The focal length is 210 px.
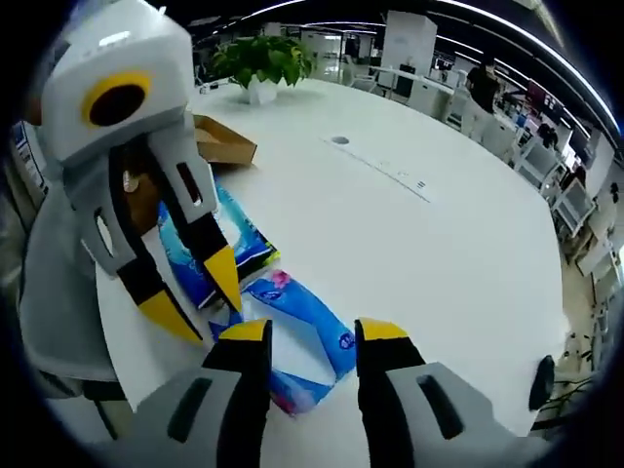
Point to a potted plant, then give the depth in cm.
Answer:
[258, 63], 50.0 cm

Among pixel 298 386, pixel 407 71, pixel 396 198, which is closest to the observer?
pixel 298 386

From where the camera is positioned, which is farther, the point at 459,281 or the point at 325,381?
the point at 459,281

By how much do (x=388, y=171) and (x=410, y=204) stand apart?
0.314 feet

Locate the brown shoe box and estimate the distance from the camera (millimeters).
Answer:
(224, 144), 294 millimeters

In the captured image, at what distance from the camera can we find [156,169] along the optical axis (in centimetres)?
8.6

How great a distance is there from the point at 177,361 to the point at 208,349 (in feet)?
0.150

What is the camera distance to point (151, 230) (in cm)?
27.2

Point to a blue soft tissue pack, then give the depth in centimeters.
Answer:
(292,297), 16.7 centimeters

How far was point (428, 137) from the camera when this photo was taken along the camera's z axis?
0.519 meters

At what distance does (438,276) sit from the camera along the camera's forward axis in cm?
23.8

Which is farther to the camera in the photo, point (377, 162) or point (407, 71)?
point (407, 71)

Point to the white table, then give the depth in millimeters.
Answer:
[439,253], 260 millimeters

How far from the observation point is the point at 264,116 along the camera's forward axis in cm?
56.1

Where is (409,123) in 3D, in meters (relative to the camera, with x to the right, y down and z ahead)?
(0.330, -0.369, 0.585)

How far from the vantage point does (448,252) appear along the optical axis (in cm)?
26.2

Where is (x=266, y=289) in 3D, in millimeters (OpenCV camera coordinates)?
(-42, 53, 175)

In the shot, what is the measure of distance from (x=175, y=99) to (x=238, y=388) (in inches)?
4.64

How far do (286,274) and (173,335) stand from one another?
6.39 inches

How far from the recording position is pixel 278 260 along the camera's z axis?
0.250 m

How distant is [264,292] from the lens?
0.171 m
